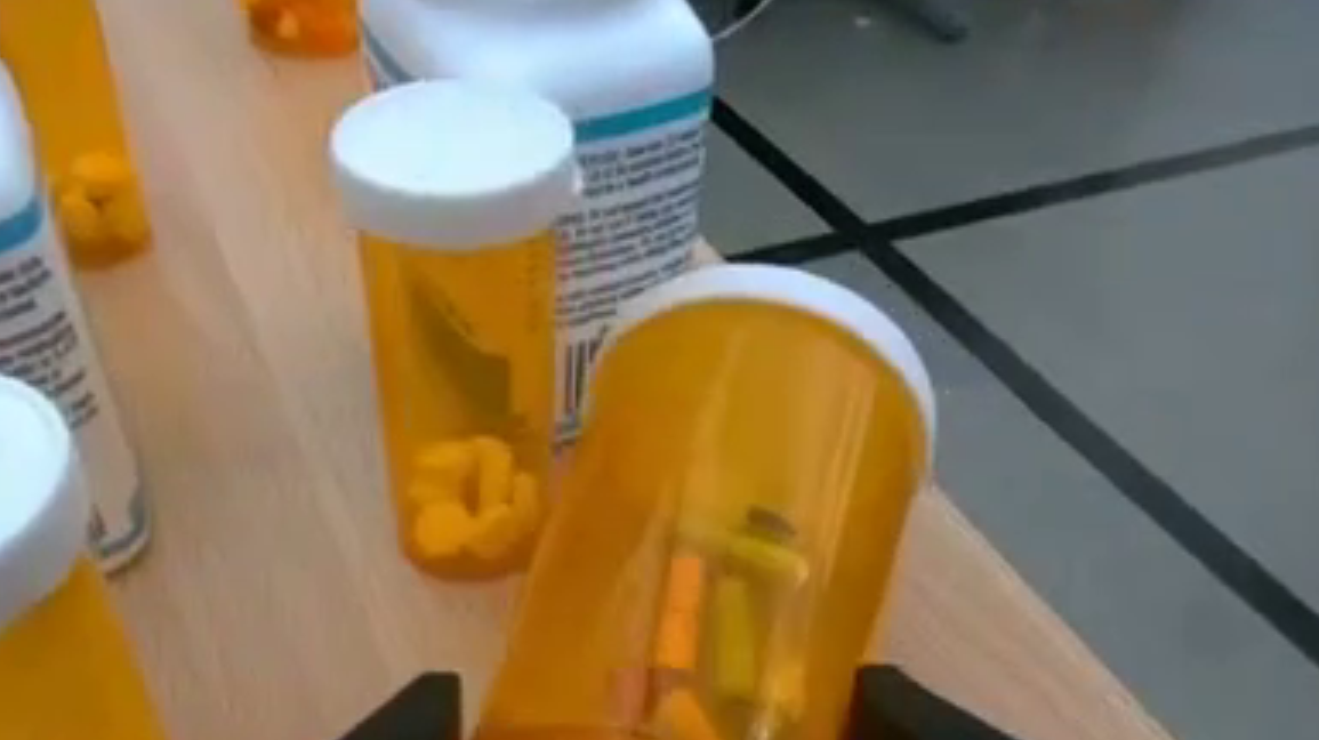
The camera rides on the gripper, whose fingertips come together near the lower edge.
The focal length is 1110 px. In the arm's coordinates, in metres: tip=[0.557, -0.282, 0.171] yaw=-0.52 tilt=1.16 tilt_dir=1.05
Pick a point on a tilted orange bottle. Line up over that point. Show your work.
Tilted orange bottle: pixel (704, 601)
Spot straight below the gripper: (647, 709)
Error right in the image ≈ 0.003 m
Error up in the image ≈ -0.002 m
Image right, in the arm's axes = (cos(yaw), sin(yaw)) = (cos(-0.52), sin(-0.52)) = (0.868, -0.497)
Image up, in the arm's axes = (-sin(yaw), cos(yaw)) = (0.497, 0.868)
Move = error right · image right + error up · image up = 0.003 · (0.868, -0.497) + (-0.002) · (0.497, 0.868) = (0.002, -0.003) m
New position = tip + move = (0.557, -0.282) + (0.002, -0.003) = (0.559, -0.285) m
Distance to move = √(0.002² + (-0.003)²) = 0.004 m
Lined up before moving (within 0.02 m)? 0.004 < 0.02, so yes
